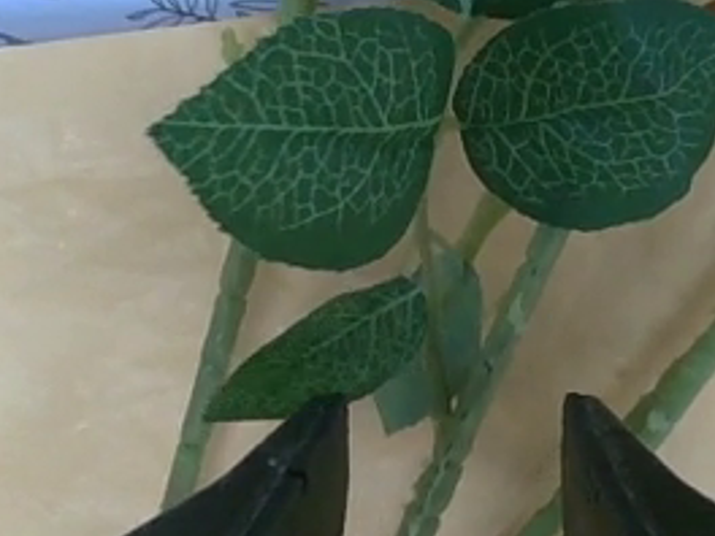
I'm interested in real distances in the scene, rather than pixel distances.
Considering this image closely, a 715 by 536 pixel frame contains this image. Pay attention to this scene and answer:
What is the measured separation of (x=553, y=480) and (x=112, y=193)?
88mm

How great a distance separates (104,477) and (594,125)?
4.44 inches

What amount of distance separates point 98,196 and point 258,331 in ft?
0.112

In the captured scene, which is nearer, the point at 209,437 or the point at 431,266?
the point at 431,266

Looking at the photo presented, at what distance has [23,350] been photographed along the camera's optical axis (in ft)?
0.636

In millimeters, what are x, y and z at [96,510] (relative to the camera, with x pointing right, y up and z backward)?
(-47, -44, -198)

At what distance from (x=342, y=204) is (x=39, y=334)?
3.47 inches

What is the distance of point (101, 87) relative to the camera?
17.1 centimetres

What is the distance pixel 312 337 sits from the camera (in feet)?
0.468

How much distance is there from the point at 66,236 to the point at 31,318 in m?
0.018

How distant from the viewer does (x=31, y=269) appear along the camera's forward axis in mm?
189

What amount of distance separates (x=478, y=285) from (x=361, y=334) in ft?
0.068

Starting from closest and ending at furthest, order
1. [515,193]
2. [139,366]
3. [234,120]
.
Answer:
[234,120]
[515,193]
[139,366]

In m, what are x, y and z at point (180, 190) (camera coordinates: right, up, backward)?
(-0.028, 0.013, -0.177)

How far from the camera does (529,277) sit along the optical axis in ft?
0.494

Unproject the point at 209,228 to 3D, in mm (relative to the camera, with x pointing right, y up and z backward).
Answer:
(-24, 6, -179)

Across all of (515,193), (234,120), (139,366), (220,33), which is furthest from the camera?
(139,366)

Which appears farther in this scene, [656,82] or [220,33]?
[220,33]

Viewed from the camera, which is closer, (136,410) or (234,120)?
(234,120)

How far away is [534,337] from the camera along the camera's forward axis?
0.570 feet

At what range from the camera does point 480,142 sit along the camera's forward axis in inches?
5.47

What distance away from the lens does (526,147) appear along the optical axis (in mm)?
138

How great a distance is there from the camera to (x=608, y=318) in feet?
0.560
